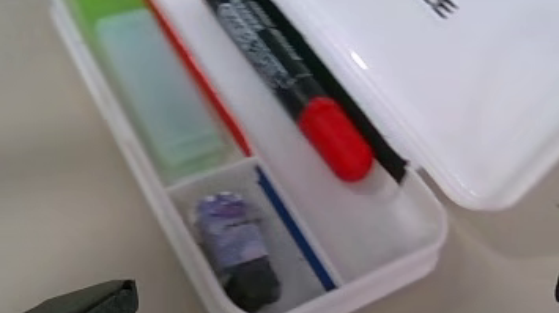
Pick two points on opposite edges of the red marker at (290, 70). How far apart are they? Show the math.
Physical span ≈ 1.7 cm
Opposite edges: (271, 86), (303, 61)
Apparent span = √((303 − 271)² + (86 − 61)²) = 41 px
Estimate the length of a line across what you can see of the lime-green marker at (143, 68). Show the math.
Physical span ≈ 2.7 cm
Opposite edges: (115, 86), (172, 52)
Apparent span = √((172 − 115)² + (86 − 52)²) = 66 px
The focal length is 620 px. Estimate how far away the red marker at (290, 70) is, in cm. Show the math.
Distance from the camera = focal length × physical span ÷ apparent span = 620 × 1.7 ÷ 41 = 25.7 cm
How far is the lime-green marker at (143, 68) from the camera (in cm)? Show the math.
Distance from the camera = focal length × physical span ÷ apparent span = 620 × 2.7 ÷ 66 = 25.4 cm
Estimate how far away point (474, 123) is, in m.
0.225
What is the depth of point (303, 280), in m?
0.210
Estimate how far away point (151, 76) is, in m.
0.248
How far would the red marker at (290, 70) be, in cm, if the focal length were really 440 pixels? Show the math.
Distance from the camera = focal length × physical span ÷ apparent span = 440 × 1.7 ÷ 41 = 18.2 cm
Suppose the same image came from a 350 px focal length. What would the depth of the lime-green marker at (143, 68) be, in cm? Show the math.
Distance from the camera = focal length × physical span ÷ apparent span = 350 × 2.7 ÷ 66 = 14.3 cm
